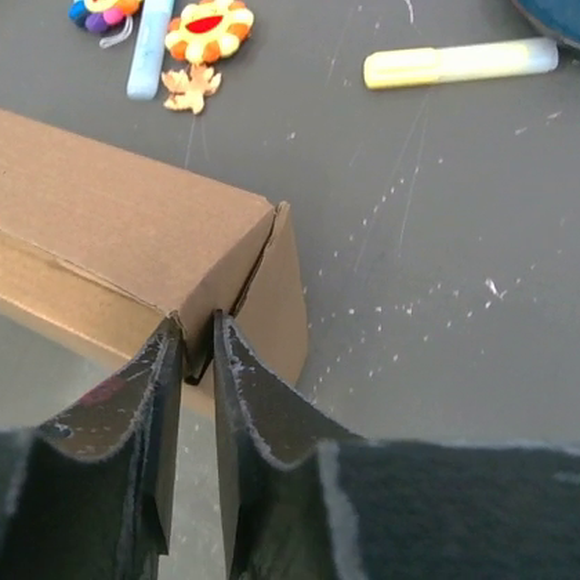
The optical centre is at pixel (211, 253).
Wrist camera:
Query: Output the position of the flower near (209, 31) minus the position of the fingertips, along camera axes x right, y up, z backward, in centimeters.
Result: (0.2, 18.3, -24.7)
